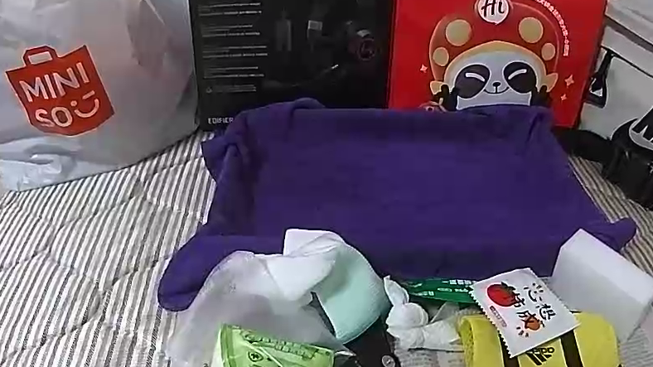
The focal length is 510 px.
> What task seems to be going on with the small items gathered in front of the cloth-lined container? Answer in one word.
Sorting
> What does the mint-green roll at (349,297) measure across? Answer in cm.
4.4
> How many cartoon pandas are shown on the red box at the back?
Just one
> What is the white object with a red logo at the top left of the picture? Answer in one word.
Bag
